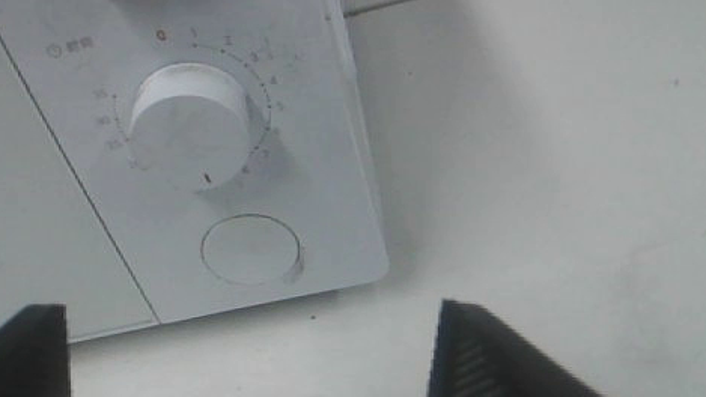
| the round button offset left or right | 5 mm right |
| the round button depth estimate | 276 mm |
